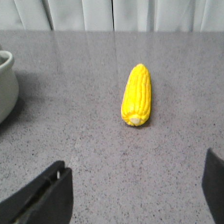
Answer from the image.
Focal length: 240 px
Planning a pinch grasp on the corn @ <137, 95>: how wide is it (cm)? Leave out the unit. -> 5.1
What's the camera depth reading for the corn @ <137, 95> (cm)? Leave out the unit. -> 41.9
